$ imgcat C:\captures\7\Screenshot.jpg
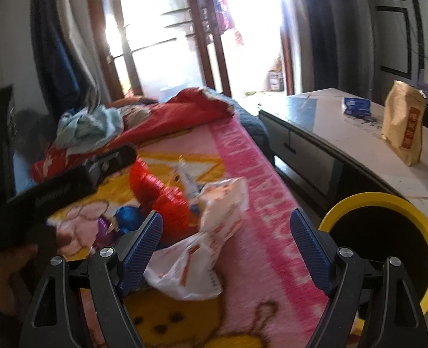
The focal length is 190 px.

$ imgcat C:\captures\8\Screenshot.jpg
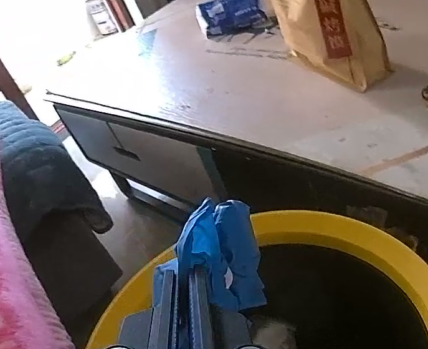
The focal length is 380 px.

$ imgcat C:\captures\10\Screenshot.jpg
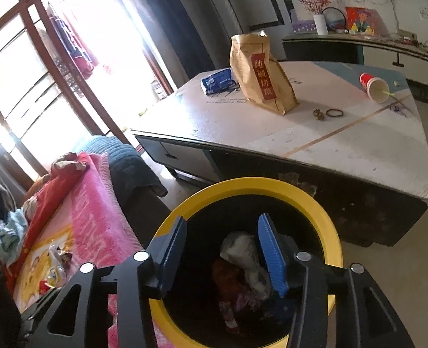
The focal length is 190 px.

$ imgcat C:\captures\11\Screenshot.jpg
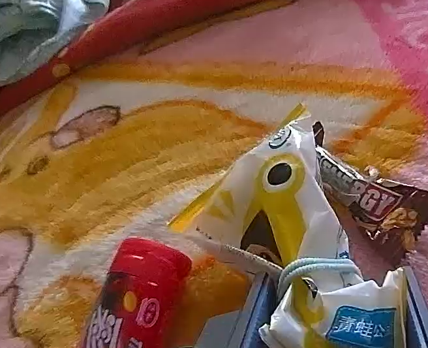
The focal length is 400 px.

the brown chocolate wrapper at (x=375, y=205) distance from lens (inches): 5.8
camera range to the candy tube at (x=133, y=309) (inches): 5.6
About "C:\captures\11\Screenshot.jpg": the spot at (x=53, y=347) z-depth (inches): 7.0
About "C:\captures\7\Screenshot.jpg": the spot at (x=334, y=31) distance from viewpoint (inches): 49.0
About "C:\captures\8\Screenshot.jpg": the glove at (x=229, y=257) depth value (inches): 5.1
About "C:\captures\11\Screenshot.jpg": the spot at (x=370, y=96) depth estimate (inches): 8.3
